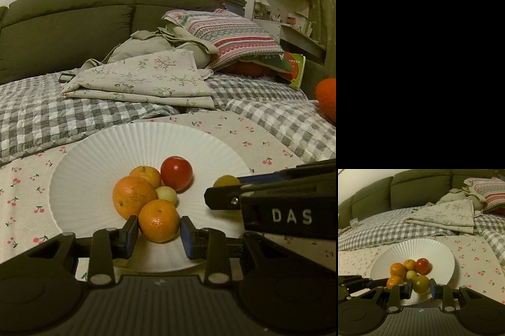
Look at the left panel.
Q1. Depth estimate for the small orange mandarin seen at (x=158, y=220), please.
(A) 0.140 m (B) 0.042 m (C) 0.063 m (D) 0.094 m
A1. A

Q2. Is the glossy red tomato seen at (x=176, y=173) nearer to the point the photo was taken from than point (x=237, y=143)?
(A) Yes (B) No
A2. A

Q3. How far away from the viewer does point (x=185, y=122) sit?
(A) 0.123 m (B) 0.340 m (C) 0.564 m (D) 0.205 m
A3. B

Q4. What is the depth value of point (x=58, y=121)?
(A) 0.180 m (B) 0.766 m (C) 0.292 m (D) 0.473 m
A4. C

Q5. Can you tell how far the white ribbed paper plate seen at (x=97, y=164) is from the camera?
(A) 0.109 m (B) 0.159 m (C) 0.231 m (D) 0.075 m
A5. C

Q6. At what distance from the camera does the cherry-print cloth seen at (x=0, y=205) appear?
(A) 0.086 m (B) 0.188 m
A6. B

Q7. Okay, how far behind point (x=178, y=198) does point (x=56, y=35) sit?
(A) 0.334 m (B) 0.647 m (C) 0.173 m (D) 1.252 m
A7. A

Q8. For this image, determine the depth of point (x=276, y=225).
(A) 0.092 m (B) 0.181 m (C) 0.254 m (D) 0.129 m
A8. A

